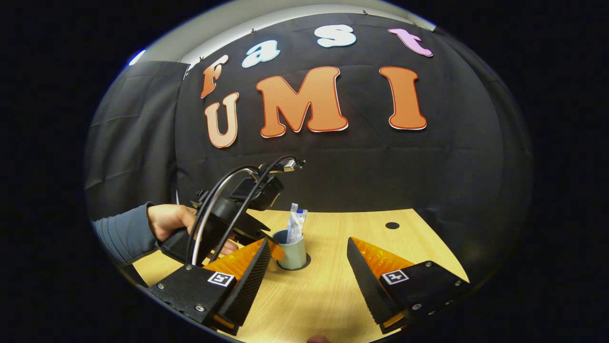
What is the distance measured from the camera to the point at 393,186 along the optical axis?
0.50 meters

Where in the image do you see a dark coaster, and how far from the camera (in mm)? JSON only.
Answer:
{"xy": [308, 261], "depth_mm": 336}

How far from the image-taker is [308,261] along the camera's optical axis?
0.33 m

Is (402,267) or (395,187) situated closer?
(402,267)

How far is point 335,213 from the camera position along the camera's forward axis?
0.60 m

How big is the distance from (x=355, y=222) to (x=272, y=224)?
315 millimetres

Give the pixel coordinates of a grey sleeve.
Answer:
[124,236]

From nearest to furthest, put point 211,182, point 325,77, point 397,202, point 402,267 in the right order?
point 402,267 < point 325,77 < point 397,202 < point 211,182

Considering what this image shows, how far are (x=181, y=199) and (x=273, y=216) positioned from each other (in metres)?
0.67

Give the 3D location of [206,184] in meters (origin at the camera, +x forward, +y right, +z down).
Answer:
(0.756, -0.589, 0.057)

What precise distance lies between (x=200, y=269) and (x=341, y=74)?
2.104 ft

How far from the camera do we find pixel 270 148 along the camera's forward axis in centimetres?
60.7

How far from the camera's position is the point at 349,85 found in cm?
42.9

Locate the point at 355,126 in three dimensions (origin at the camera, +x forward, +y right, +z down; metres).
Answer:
(0.476, 0.171, -0.190)

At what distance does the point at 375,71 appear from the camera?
37.8 centimetres

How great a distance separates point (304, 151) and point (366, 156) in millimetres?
228

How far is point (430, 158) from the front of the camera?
41.4cm

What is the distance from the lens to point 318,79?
456 millimetres
